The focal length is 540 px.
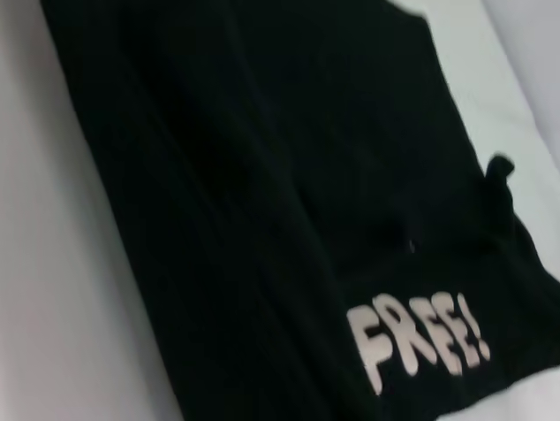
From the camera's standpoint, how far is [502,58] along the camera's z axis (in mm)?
887

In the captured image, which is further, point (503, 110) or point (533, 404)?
point (503, 110)

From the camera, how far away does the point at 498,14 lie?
92.7 centimetres

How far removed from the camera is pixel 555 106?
0.87m

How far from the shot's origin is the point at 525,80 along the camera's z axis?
35.28 inches

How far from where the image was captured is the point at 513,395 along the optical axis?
438mm

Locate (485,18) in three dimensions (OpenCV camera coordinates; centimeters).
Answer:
(34.5, -32.3, 92.0)

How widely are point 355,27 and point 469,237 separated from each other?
0.733 ft

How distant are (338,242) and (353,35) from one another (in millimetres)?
230

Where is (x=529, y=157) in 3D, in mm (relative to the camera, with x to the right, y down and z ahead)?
(348, -73, 762)

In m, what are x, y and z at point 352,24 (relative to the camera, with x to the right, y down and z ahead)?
(0.069, -0.176, 0.515)

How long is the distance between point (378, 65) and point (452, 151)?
0.392 ft

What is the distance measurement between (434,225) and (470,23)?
0.50 m

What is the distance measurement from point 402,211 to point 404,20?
0.911 ft

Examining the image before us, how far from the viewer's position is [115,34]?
27.4cm

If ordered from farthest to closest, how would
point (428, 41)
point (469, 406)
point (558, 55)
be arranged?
point (558, 55) > point (428, 41) > point (469, 406)

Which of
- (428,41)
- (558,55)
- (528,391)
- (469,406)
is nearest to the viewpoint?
(469,406)

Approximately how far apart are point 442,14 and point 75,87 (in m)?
0.62

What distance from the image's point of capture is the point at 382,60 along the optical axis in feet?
1.73

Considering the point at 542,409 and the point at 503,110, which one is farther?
the point at 503,110

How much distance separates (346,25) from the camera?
505mm

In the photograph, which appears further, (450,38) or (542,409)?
(450,38)

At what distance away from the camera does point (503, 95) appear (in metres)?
0.80
